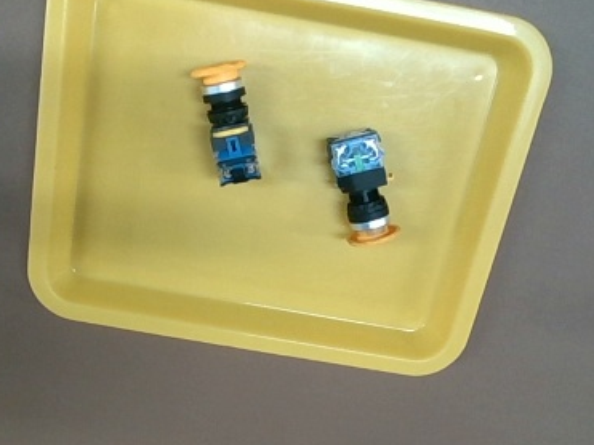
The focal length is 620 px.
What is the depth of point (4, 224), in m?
0.475
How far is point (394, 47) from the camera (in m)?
0.426
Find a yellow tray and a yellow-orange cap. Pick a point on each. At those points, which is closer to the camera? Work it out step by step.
Yellow tray: at (141, 247), depth ≈ 47.8 cm
Yellow-orange cap: at (220, 72), depth ≈ 39.8 cm
Depths: 39.8 < 47.8
Closer to the camera: yellow-orange cap
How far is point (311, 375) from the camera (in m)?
0.506
